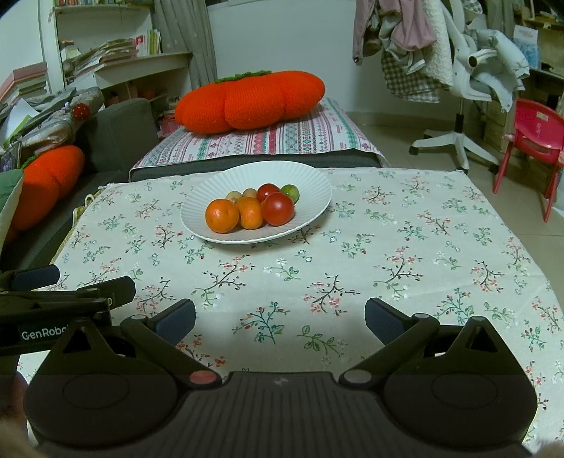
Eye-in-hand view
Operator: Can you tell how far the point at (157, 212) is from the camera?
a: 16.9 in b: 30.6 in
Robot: a
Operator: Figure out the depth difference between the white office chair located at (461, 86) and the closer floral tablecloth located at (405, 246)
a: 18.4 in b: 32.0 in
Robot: a
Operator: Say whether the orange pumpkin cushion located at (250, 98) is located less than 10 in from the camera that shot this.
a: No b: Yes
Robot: a
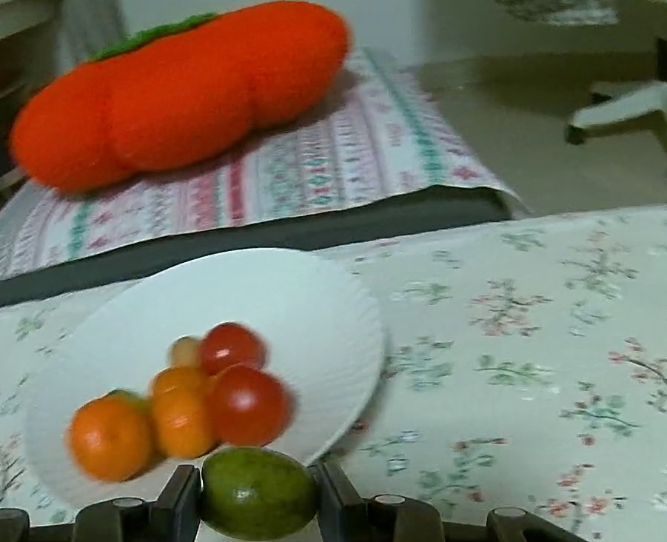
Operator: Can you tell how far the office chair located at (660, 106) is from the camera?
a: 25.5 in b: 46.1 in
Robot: b
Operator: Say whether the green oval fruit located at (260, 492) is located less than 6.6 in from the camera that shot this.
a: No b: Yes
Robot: b
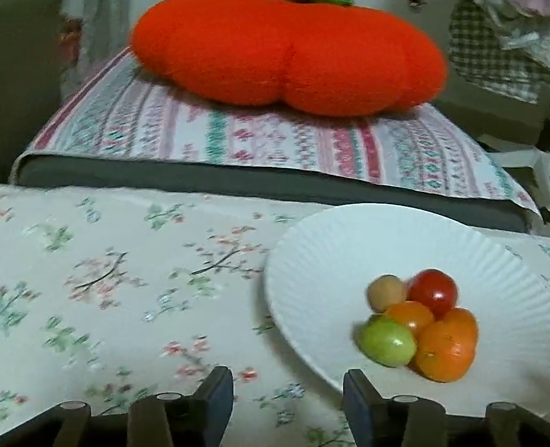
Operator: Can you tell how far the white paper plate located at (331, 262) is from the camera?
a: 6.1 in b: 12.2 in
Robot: b
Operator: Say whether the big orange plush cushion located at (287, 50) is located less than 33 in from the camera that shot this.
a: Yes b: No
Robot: a
